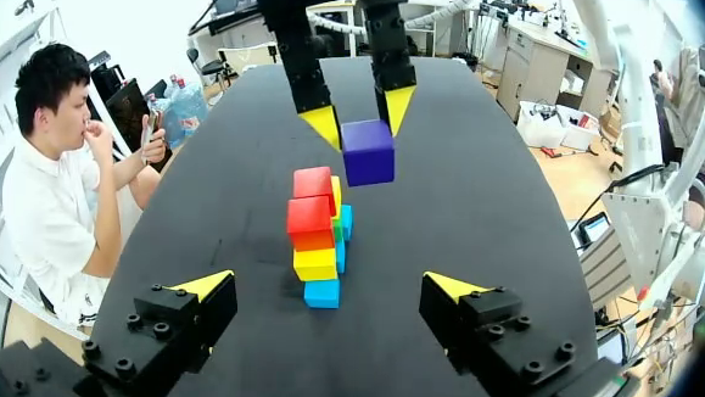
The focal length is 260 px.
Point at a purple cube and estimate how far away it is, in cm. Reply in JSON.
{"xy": [368, 140], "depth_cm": 15.0}
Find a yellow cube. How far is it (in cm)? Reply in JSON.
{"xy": [317, 264], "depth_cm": 18.5}
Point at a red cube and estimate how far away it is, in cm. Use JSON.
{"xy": [308, 224], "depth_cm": 17.7}
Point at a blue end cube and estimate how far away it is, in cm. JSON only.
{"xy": [322, 292], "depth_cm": 22.5}
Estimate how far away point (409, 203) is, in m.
0.323
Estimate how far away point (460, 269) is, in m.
0.250
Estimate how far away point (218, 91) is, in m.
2.515
